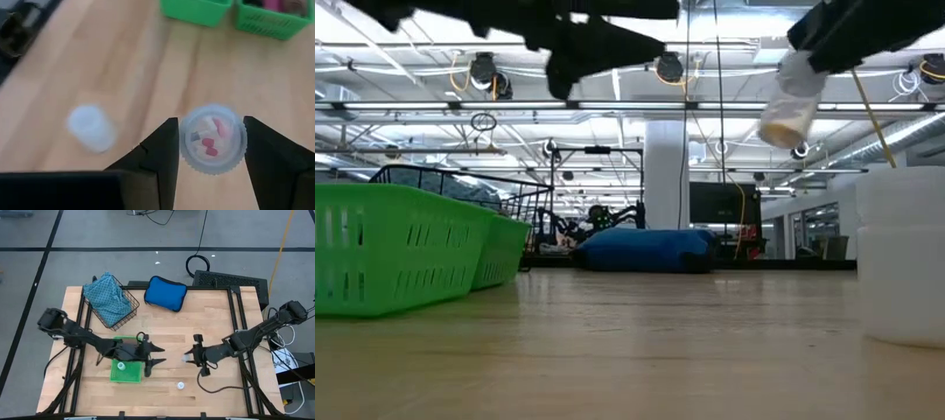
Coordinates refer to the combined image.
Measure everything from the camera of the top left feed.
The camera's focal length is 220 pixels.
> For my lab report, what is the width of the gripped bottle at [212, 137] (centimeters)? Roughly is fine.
3 cm.
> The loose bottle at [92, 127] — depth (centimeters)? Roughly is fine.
19 cm.
